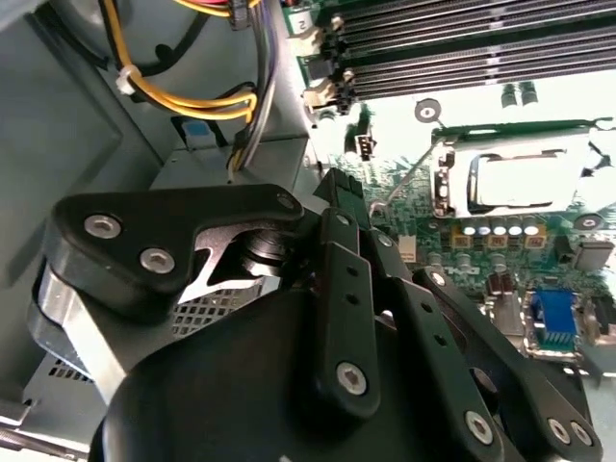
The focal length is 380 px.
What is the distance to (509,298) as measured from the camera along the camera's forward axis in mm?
245

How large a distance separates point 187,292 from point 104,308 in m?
0.024

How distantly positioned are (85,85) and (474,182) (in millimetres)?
194

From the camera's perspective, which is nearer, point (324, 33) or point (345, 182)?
point (324, 33)

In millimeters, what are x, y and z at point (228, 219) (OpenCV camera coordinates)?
(-20, -2, 98)

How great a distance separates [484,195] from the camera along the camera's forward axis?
0.600ft

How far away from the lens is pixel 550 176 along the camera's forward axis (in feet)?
0.547

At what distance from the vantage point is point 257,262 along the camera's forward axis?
4.52 inches

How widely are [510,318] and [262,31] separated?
0.218 meters

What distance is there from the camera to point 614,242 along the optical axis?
7.81 inches

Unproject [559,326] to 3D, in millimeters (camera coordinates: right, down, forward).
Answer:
(153, 59, 229)

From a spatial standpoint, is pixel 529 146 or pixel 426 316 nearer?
pixel 426 316

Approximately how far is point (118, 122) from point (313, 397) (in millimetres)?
197

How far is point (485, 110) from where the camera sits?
0.156 m

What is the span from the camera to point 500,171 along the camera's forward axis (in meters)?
0.170

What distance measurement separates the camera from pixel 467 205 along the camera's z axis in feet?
0.632

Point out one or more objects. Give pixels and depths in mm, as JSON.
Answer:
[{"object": "silvery cpu", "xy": [524, 182], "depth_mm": 171}]
